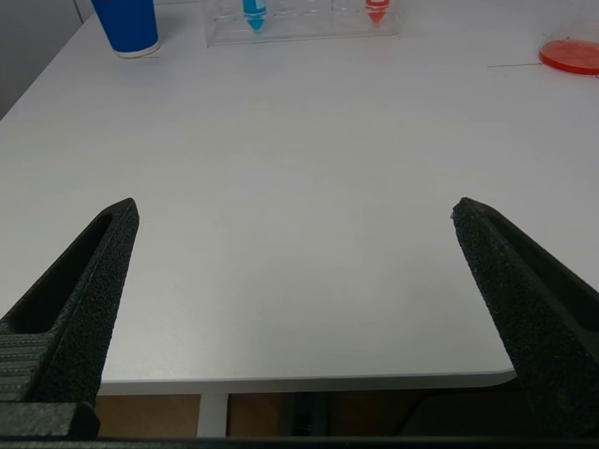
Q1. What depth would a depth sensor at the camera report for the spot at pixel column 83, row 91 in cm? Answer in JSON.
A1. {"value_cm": 42.7}

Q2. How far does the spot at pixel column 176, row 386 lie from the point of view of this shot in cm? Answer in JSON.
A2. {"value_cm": 20.7}

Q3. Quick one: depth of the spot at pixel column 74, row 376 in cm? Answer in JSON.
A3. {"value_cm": 7.6}

